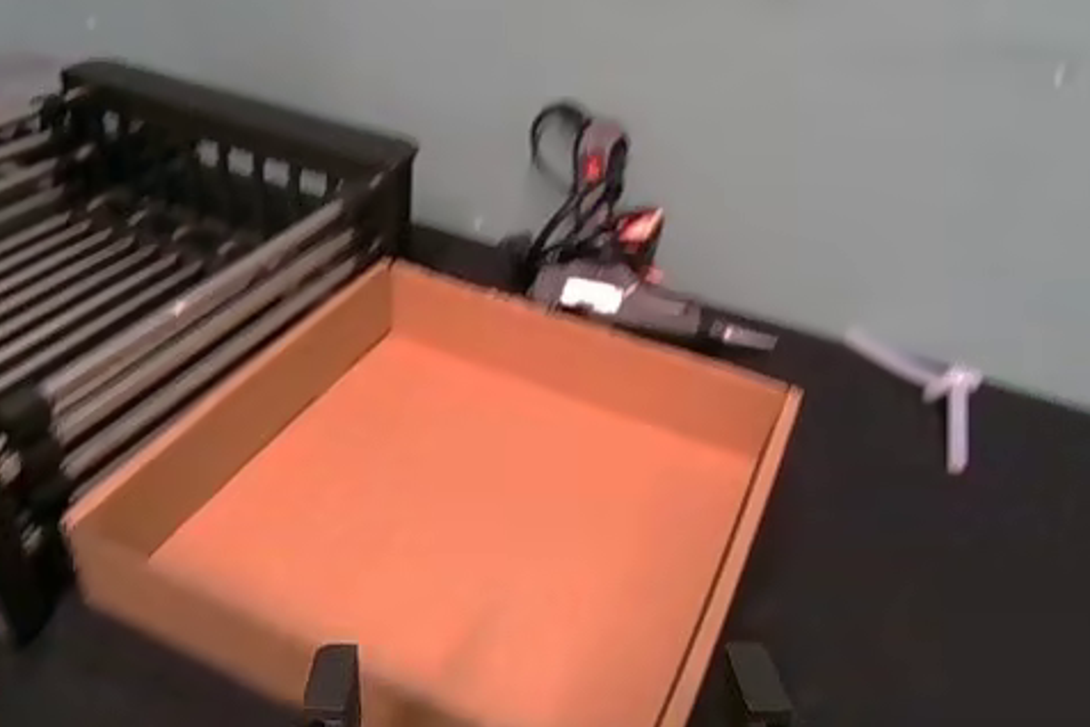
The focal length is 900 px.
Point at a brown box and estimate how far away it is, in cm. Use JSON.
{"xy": [471, 485], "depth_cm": 36.7}
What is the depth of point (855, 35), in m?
0.39
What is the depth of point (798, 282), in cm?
46.8
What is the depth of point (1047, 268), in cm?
41.2
